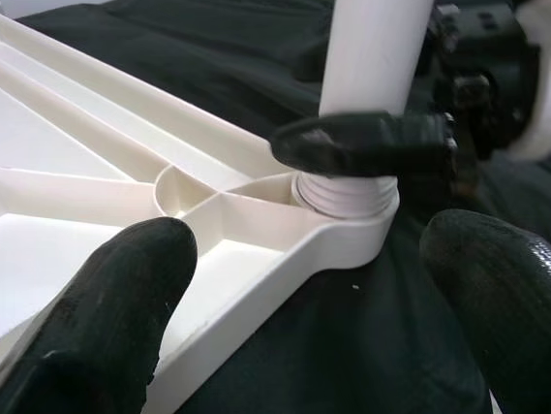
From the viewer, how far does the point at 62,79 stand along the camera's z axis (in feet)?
1.104

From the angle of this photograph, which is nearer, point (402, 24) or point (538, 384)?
point (538, 384)

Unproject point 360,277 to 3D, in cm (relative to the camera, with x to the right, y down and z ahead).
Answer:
(4.4, 3.6, 20.1)

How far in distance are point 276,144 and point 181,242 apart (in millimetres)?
92

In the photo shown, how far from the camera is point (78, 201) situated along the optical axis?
0.201m

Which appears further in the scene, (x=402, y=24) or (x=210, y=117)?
(x=210, y=117)

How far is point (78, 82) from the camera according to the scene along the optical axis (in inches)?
12.95

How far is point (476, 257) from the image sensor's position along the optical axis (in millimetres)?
79

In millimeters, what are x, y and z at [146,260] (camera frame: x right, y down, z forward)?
(-25, 10, 77)

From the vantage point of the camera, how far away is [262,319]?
0.574ft

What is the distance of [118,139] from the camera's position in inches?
9.45

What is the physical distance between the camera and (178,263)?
87 millimetres

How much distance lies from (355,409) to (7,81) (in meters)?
0.343

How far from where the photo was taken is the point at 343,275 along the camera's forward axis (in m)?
0.201

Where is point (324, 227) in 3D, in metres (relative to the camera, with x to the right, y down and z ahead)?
(0.023, 0.009, 0.182)

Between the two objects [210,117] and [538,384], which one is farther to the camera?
[210,117]

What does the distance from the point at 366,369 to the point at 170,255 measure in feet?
0.385

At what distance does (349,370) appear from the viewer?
0.541 ft

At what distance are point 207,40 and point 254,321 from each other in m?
0.356

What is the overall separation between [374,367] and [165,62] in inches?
12.99

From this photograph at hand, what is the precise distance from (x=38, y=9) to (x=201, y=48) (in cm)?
28.2

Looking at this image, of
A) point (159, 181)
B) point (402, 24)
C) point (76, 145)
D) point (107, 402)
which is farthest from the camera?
point (76, 145)

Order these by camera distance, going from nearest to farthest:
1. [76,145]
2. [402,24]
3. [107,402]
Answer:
1. [107,402]
2. [402,24]
3. [76,145]
